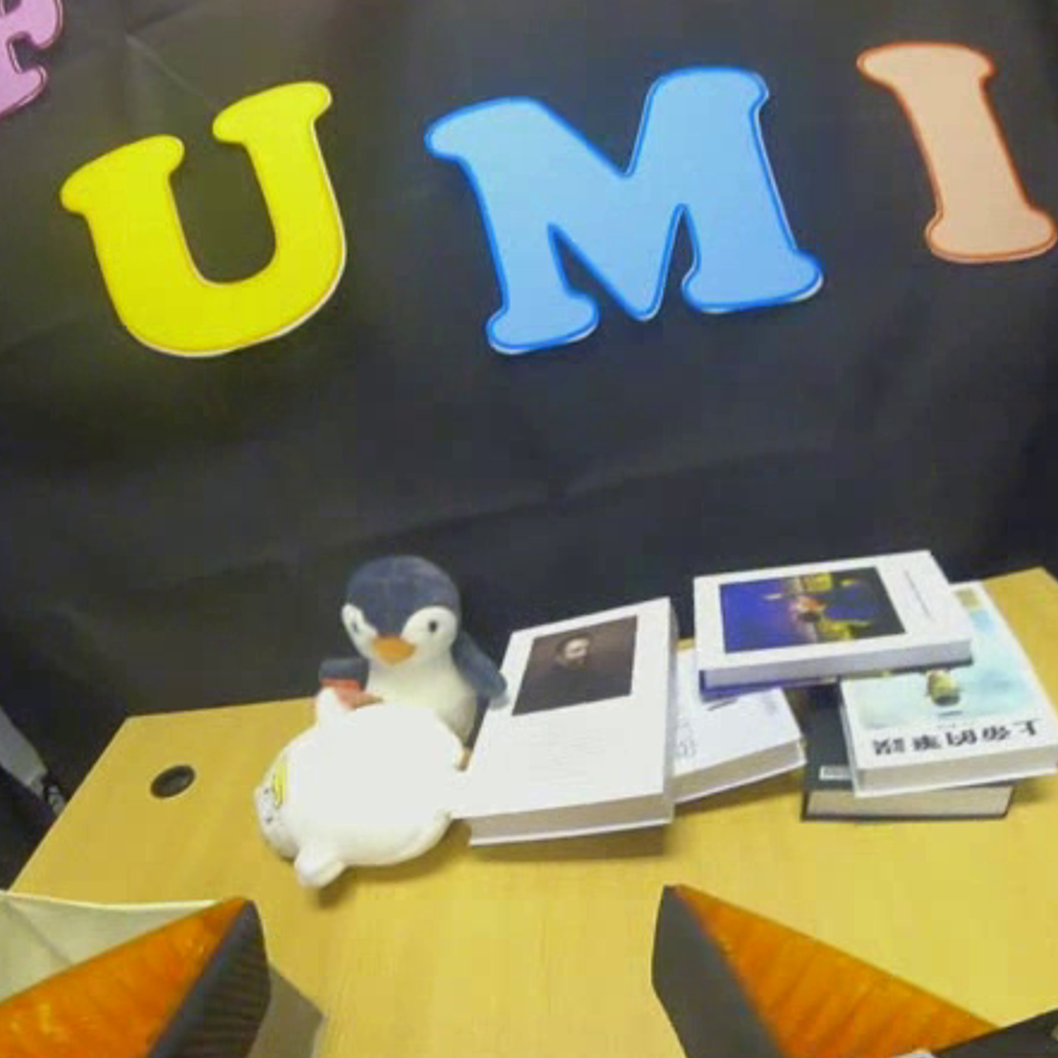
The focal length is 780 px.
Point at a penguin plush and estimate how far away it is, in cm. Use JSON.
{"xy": [417, 666], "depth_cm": 69.0}
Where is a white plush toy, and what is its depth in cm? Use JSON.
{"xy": [353, 798], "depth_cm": 59.4}
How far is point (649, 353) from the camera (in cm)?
75.7
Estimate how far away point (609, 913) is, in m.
0.53
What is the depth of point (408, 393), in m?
0.82
